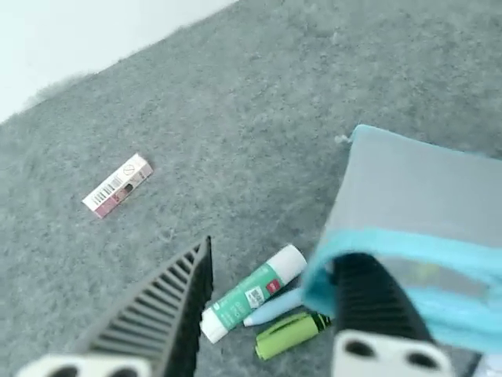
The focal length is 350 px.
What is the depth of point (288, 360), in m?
0.214
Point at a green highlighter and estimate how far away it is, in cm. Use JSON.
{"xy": [299, 327], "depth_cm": 21.4}
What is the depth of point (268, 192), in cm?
26.3
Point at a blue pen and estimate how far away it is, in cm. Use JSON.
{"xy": [290, 300], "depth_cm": 22.6}
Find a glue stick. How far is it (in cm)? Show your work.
Position in the image: (286, 265)
Edge pixels: (242, 281), (261, 304)
Size in pixels = √((261 - 242)² + (304 - 281)²) = 30 px
Physical size ≈ 1.9 cm
Depth = focal length · physical size / size in pixels = 350 · 1.9 / 30 = 22.2 cm
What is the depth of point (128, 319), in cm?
8.5
